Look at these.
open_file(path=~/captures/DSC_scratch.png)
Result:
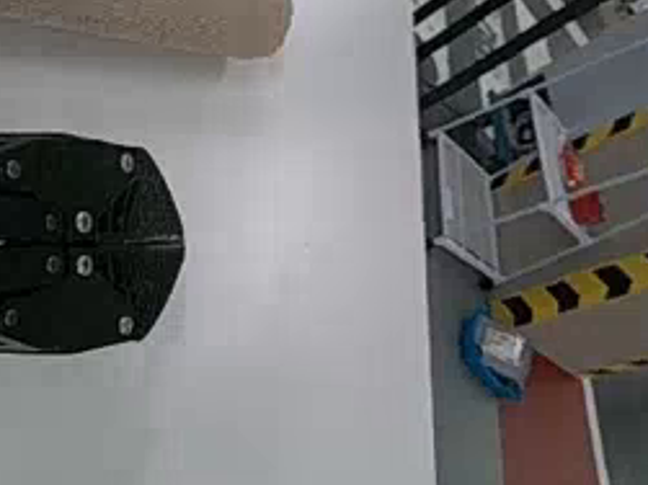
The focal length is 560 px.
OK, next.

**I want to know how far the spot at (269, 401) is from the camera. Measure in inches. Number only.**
11.4

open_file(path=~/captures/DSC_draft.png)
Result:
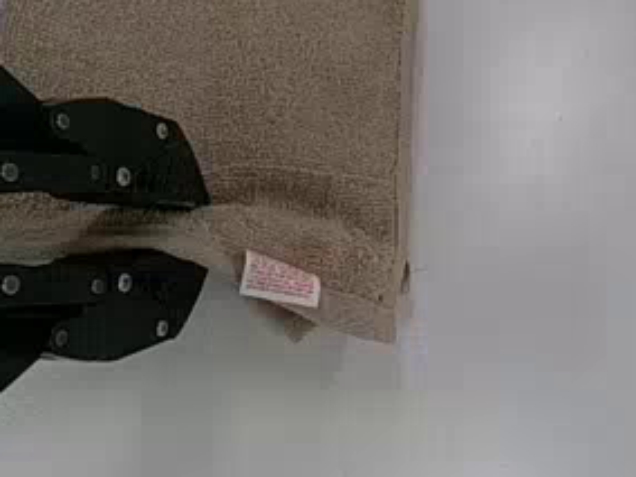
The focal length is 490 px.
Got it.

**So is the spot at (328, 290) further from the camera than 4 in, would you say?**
Yes

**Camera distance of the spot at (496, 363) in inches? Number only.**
8.8

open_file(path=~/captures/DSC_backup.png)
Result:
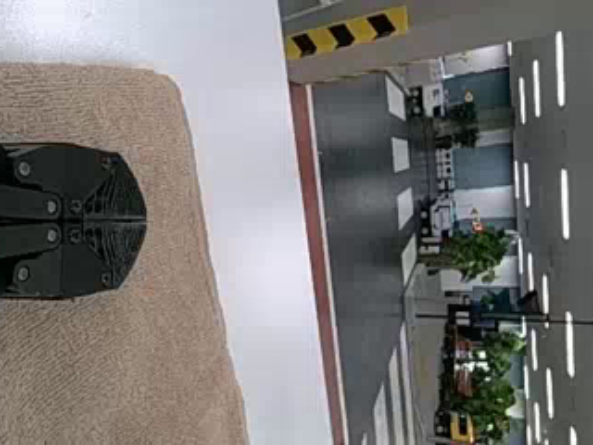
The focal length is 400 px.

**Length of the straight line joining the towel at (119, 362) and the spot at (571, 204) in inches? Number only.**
324.0

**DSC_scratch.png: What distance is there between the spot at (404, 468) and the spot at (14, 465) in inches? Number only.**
8.6

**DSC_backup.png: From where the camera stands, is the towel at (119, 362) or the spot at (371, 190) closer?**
towel at (119, 362)

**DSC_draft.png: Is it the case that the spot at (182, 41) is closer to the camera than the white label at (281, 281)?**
No

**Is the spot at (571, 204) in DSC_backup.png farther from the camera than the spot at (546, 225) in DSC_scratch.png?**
Yes

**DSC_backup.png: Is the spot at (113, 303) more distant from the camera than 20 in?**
No

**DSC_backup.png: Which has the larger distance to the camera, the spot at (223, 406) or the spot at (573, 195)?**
spot at (573, 195)

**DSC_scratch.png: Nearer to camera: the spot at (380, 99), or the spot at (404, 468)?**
spot at (404, 468)

